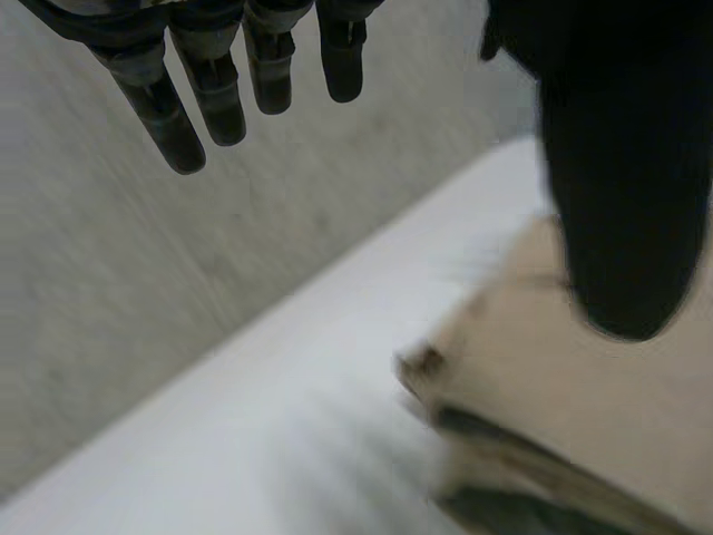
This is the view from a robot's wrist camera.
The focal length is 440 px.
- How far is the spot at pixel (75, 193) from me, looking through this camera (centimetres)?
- 54.4cm
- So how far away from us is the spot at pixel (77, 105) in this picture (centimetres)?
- 53.4cm
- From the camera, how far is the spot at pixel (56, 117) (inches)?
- 20.6in
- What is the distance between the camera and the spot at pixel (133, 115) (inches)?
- 22.3in
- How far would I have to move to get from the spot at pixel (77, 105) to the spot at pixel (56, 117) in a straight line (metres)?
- 0.028m
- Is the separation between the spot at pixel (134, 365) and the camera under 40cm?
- No
